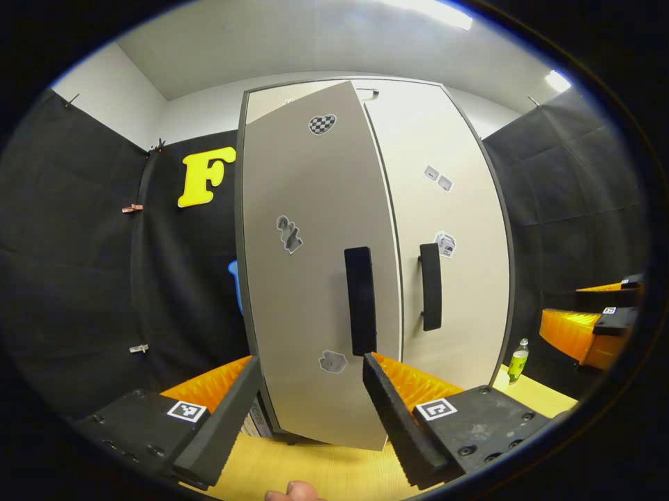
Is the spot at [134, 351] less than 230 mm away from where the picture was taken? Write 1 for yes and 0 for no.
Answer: 0
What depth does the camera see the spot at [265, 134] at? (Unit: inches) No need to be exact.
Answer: 14 in
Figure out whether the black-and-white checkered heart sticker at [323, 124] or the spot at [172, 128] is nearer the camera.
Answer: the black-and-white checkered heart sticker at [323, 124]
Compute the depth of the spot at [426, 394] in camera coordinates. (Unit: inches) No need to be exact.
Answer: 3 in
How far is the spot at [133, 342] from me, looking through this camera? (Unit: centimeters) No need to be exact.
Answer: 57 cm
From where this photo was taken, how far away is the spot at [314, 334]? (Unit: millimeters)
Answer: 310 mm
